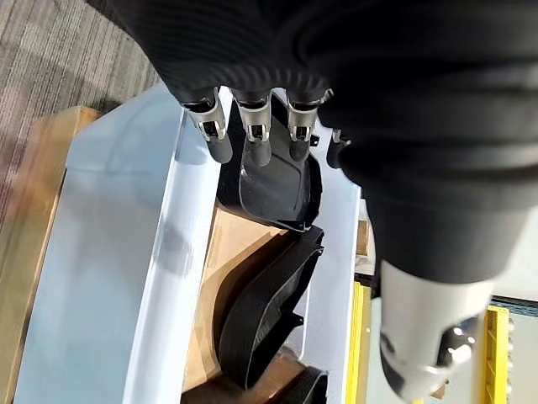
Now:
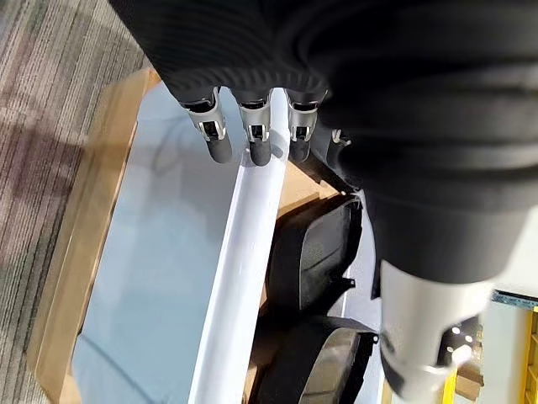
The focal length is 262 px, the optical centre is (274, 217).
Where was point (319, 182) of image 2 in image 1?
[265, 225]
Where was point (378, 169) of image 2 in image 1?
on the gripper
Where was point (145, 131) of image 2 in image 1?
[74, 181]
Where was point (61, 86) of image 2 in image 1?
out of view
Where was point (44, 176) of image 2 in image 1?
out of view
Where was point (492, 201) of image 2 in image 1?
on the gripper
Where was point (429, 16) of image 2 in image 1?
on the gripper
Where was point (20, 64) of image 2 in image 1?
out of view
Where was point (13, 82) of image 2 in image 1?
out of view
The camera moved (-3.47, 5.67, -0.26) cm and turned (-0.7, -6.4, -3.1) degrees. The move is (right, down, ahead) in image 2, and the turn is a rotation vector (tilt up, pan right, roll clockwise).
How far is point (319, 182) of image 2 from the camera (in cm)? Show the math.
Match in image 1: (265, 225)
Lens distortion: small
With the camera's turn undone = (265, 225) rotated by (0.7, 6.4, 3.1) degrees = (294, 222)
Disparity in y = 222 − 182 = 40 px
Pixels from centre = 222 − 217 = 5 px
Depth = (focal length × move down − pixels from centre × move ahead) / disparity = (262 × 5.67 − 5 × (-0.26)) / 40 = (1485.54 − (-1.3)) / 40 = 1486.84 / 40 = 37.2 cm
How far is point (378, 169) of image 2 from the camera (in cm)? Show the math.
Match in image 1: it moves with the camera, so can't triangulate
Depth by eye ≈ 6.0 cm
